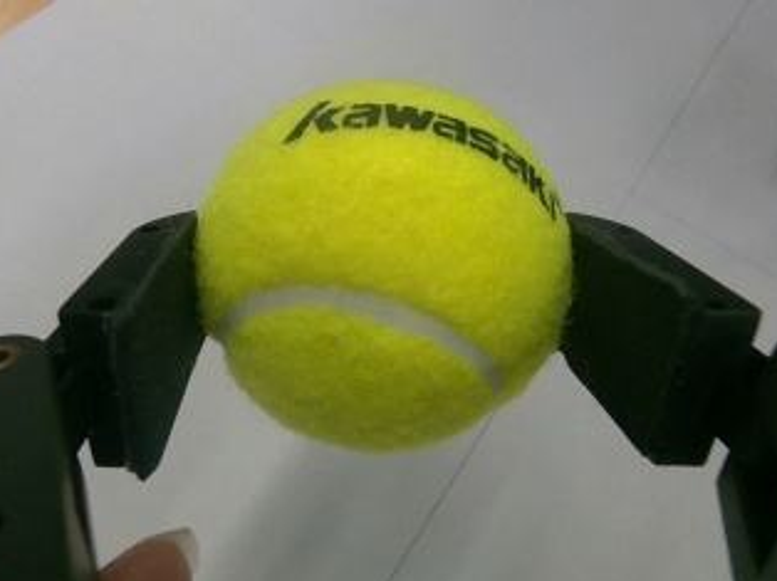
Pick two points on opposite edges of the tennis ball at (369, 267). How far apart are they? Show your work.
Actual size ~ 6.8 cm
Endpoints: (199, 267), (570, 267)
Apparent size = 570 - 199 = 371 px
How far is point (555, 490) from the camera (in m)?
0.191
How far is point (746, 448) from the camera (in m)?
0.074
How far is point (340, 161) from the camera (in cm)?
8.4
